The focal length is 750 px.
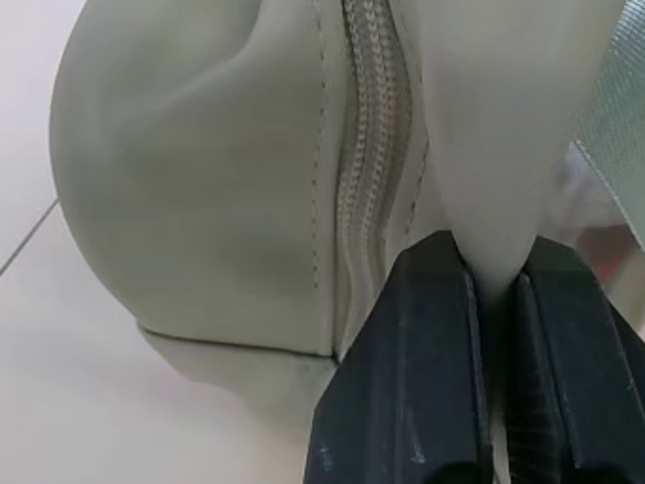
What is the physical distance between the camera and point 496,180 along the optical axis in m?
0.080

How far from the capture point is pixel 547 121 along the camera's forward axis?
7.6 centimetres

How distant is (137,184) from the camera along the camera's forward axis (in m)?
0.112

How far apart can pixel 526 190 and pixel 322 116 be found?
3.1 centimetres

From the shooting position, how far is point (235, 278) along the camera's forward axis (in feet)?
0.415

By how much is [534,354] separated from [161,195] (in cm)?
6.5

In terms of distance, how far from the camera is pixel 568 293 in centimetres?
7.4

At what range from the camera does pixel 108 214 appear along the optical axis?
0.118 m

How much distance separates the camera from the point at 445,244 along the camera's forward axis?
8.8 cm

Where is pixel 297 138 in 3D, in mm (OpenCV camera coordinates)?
(-3, -14, 102)

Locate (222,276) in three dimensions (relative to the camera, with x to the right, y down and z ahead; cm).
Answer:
(-1.6, 0.6, 12.7)

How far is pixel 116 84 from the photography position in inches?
4.09

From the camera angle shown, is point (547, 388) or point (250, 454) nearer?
point (547, 388)

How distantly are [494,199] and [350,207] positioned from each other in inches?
1.30

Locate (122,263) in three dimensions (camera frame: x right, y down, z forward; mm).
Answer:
(-33, 3, 127)

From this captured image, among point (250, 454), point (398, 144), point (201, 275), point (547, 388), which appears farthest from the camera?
point (250, 454)

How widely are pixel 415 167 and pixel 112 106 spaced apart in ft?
0.138

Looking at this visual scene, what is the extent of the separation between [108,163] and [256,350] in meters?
0.049

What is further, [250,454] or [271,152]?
[250,454]

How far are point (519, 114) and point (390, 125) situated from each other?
25mm

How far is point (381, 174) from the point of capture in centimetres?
10.5

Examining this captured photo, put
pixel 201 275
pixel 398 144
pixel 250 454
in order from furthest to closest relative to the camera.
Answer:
pixel 250 454 → pixel 201 275 → pixel 398 144

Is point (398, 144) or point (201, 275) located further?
point (201, 275)
